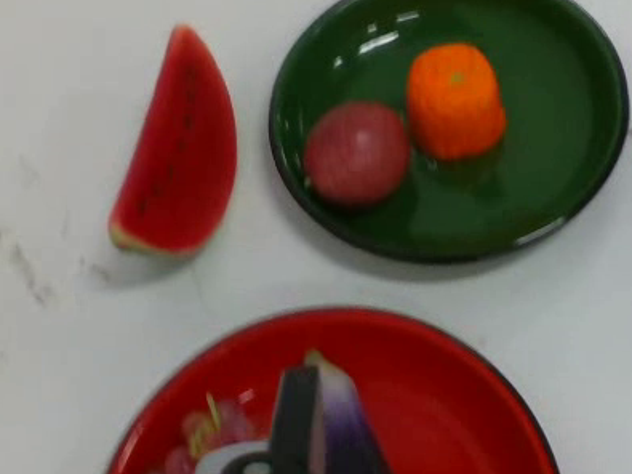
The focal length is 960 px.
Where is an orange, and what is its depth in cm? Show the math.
Position in the image: (455, 104)
Opposite edges: (440, 47), (467, 156)
Apparent size = √((467 - 440)² + (156 - 47)²) = 112 px
True size ≈ 6.9 cm
Depth = focal length · true size / apparent size = 960 · 6.9 / 112 = 59.1 cm
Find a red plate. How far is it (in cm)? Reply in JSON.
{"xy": [461, 441], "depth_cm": 52.6}
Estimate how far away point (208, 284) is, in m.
0.60
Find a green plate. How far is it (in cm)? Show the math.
Position in the image: (493, 202)
Opposite edges: (271, 114), (628, 114)
Apparent size = 628 - 271 = 357 px
True size ≈ 22.1 cm
Depth = focal length · true size / apparent size = 960 · 22.1 / 357 = 59.4 cm
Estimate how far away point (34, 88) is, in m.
0.69
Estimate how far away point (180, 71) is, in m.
0.59
